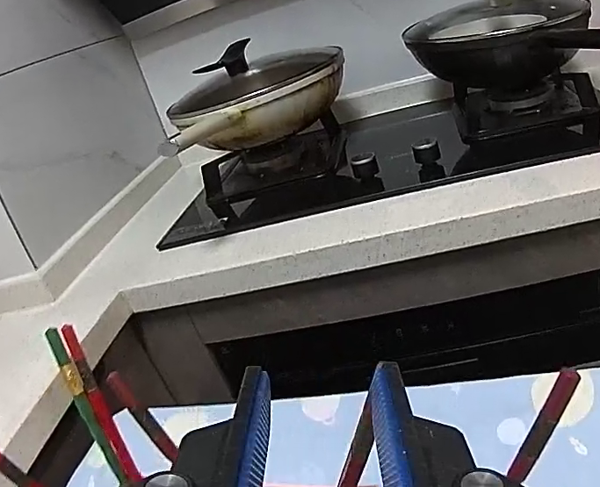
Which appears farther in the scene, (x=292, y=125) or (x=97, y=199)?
(x=97, y=199)

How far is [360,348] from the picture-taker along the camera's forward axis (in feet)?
2.425

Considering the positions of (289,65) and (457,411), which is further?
(289,65)

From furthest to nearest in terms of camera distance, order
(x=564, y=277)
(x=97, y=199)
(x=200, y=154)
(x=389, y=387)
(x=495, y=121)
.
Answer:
(x=200, y=154) → (x=97, y=199) → (x=495, y=121) → (x=564, y=277) → (x=389, y=387)

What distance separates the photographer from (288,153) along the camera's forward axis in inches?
36.59

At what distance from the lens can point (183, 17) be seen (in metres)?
1.084

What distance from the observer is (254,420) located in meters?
0.100

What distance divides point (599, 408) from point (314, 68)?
0.652 meters

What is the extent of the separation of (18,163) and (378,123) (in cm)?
66.9

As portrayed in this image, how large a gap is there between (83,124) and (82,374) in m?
0.801

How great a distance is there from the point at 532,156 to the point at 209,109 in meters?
0.489

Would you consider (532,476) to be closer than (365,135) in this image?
Yes

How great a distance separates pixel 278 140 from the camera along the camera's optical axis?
0.935 meters

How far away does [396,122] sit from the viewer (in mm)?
1014

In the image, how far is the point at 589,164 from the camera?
618 mm

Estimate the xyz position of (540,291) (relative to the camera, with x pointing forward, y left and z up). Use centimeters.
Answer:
(65.2, -31.0, -6.2)

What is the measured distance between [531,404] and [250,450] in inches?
14.60

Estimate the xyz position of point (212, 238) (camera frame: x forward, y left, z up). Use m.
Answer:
(0.802, 0.130, 0.008)

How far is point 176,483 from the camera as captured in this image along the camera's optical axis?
78mm

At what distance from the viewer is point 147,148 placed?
117.2 centimetres

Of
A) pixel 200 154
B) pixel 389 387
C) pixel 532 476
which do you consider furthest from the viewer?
pixel 200 154

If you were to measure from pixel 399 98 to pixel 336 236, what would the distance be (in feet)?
1.844

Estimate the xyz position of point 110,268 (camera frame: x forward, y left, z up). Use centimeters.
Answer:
(82.9, 30.2, -3.8)
